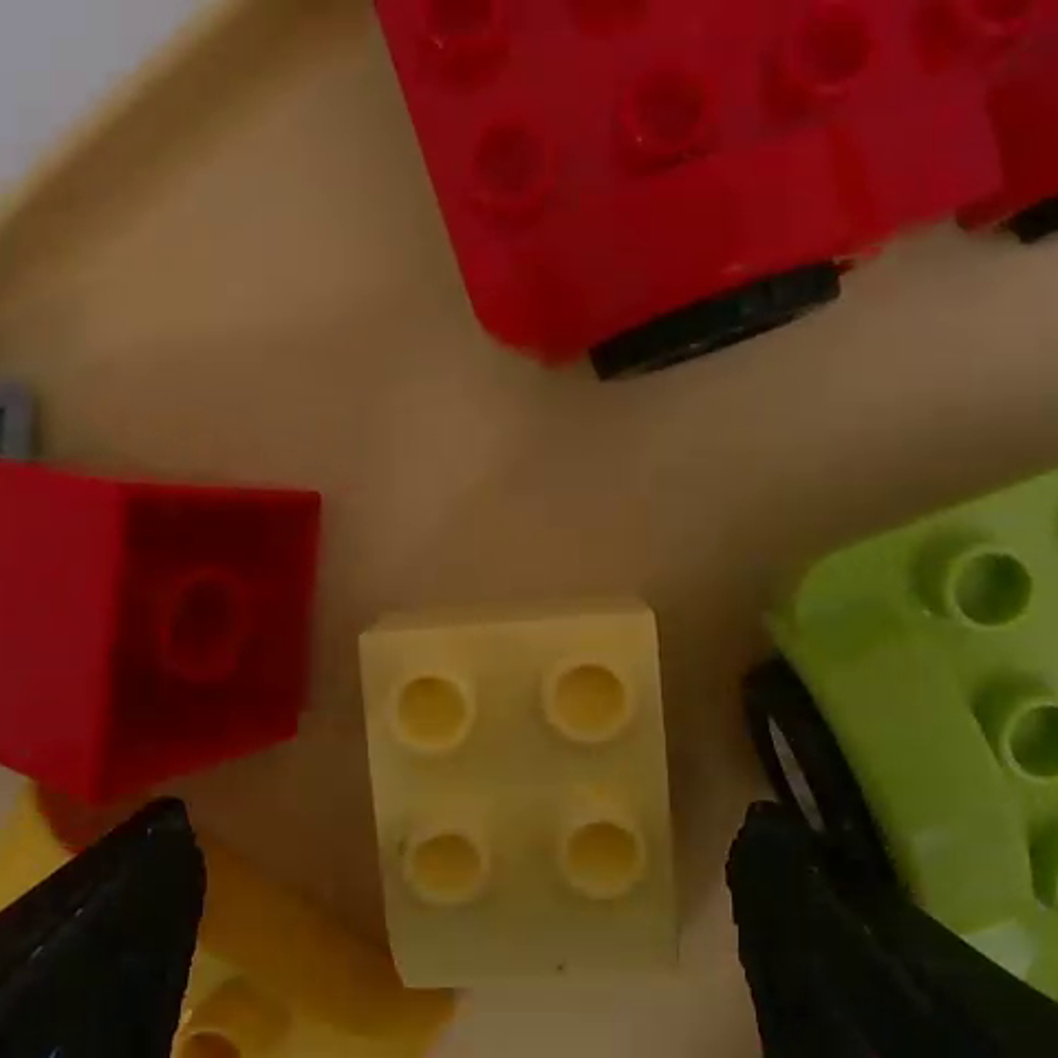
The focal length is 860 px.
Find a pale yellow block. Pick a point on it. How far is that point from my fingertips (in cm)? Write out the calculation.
Where the fingertips would meet: at (461, 849), depth ≈ 9.5 cm
Pale yellow block: at (514, 721), depth ≈ 9.4 cm
Ahead = object depth - fingertip depth = 9.4 - 9.5 = -0.1 cm
Right of the fingertips ≈ 0.6 cm
Down from the fingertips ≈ -1.4 cm
Total distance = sqrt(ahead^2 + right^2 + down^2) = sqrt((-0.1)^2 + 0.6^2 + (-1.4)^2) = 1.5 cm
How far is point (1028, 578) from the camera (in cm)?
8.3
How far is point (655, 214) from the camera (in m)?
0.083
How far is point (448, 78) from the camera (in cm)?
9.0
